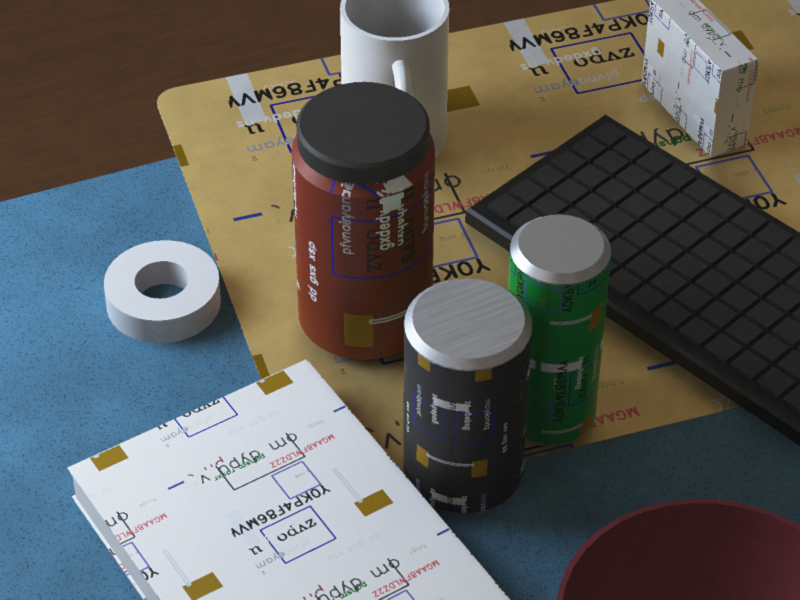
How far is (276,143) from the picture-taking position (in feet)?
4.671

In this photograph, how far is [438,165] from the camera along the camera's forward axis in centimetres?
140.9

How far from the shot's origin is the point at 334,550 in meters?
1.155

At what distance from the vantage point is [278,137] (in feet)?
4.684

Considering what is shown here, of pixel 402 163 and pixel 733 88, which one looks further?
pixel 733 88

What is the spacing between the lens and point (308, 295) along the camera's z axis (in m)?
1.265

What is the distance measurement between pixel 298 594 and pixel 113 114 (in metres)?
1.776

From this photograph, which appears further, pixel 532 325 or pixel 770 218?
pixel 770 218

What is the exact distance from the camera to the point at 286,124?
4.715 ft

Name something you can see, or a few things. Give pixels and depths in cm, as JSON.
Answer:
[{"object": "box", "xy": [700, 73], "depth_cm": 139.0}, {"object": "can", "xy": [562, 321], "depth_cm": 116.5}]

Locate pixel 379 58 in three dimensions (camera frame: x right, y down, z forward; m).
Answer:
(-0.012, -0.146, 1.343)

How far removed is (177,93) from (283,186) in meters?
0.117

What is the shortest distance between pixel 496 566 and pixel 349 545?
0.271 ft

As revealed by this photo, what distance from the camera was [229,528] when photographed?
3.823 ft

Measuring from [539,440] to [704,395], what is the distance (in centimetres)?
10.5

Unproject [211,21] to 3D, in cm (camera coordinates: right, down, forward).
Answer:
(-25.3, -37.4, 297.7)

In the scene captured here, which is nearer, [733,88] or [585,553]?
[585,553]

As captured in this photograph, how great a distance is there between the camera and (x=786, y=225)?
1.349 meters
